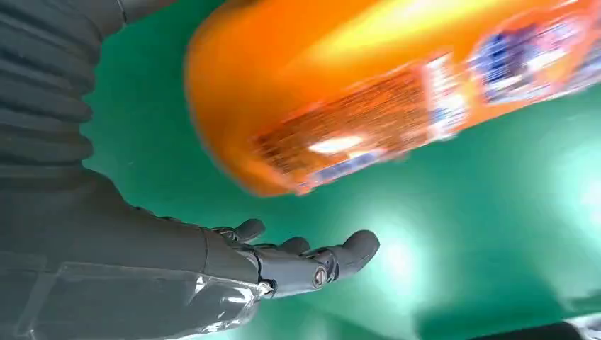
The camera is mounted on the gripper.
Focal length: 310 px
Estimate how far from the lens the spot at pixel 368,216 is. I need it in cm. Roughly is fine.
roughly 26 cm
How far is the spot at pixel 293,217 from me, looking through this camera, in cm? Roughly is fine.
roughly 26 cm
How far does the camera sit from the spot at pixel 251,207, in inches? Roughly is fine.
roughly 10 in
